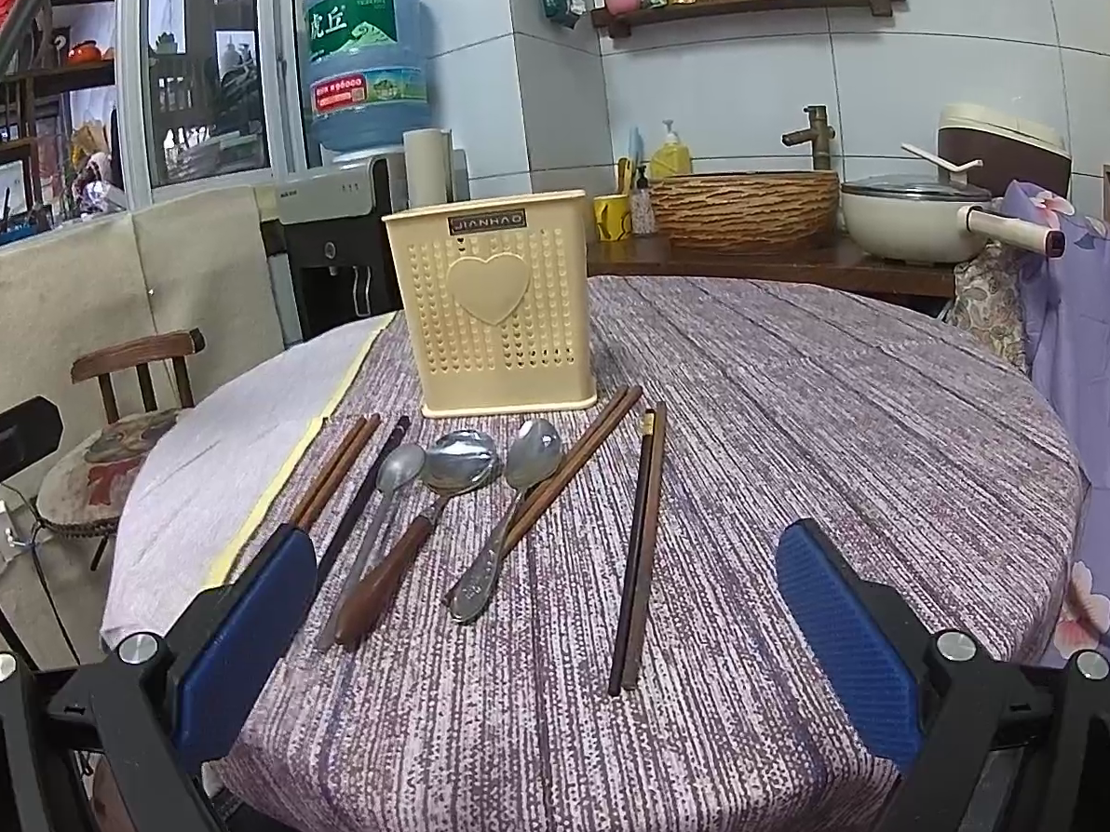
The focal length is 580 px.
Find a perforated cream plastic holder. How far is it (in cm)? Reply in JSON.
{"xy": [493, 275], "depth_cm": 38.9}
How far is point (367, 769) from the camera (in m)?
0.149
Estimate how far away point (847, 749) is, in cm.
13.2
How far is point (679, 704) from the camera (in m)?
0.168
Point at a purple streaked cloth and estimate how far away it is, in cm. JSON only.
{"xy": [699, 804], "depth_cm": 12.8}
